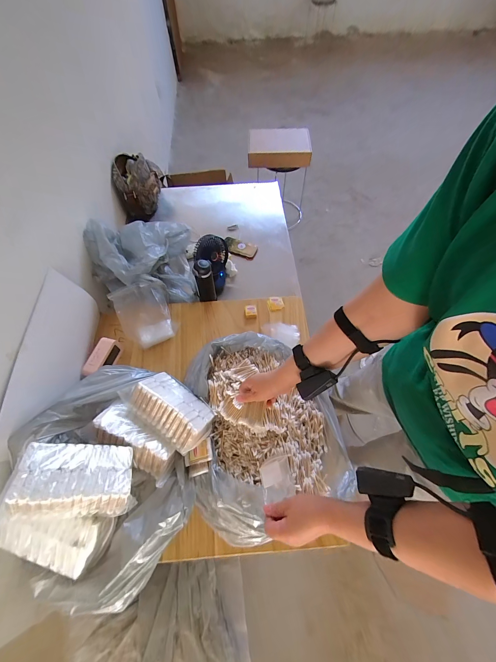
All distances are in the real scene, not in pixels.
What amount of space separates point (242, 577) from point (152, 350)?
3.258ft

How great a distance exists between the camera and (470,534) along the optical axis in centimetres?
28.8

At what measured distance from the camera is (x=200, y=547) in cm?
67.6

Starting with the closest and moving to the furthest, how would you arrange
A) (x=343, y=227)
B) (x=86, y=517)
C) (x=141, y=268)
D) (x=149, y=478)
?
(x=86, y=517), (x=149, y=478), (x=141, y=268), (x=343, y=227)

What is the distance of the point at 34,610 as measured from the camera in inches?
22.28

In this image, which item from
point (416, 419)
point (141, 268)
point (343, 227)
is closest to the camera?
point (416, 419)

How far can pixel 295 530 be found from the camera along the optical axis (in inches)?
15.77

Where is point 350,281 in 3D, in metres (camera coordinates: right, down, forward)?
(0.674, -0.322, 1.719)

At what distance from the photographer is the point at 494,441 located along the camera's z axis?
0.866 feet

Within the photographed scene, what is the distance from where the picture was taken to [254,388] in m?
0.556

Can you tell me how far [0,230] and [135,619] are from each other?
1.671 metres

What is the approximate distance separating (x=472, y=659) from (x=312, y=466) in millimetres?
1076

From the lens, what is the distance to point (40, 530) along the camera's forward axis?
52.4cm

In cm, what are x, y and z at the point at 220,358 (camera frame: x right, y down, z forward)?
(-8.4, 8.3, 78.9)

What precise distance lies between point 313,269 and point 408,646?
6.018ft

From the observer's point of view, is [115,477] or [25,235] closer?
[115,477]

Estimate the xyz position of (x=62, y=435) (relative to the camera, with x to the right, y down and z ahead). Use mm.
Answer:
(-424, 239, 598)

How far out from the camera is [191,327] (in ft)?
3.249

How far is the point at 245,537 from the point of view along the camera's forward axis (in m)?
0.623

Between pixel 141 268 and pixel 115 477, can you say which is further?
pixel 141 268

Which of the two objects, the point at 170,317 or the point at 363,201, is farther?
the point at 363,201

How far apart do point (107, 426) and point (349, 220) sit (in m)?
2.076

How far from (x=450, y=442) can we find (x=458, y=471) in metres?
0.038
